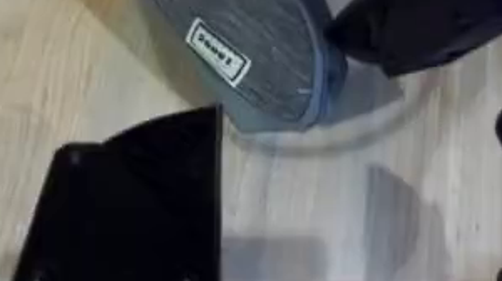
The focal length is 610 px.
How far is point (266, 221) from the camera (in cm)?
32.8
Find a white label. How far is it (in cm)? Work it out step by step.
Pixel: (226, 61)
Edge pixels: (191, 27), (243, 76)
Span in the image = √((243 − 191)² + (76 − 27)²) = 71 px
Real span ≈ 3.8 cm
Distance = focal length × real span ÷ span in the image = 610 × 3.8 ÷ 71 = 32.6 cm
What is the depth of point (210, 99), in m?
0.348
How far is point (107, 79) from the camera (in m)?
0.345
